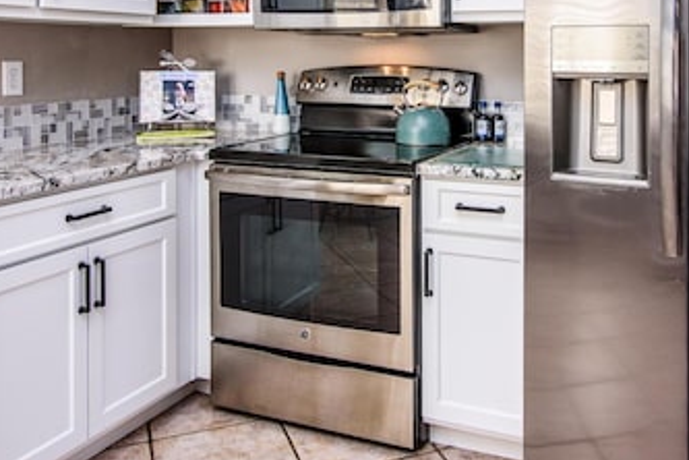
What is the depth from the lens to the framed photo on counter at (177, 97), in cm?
280.7
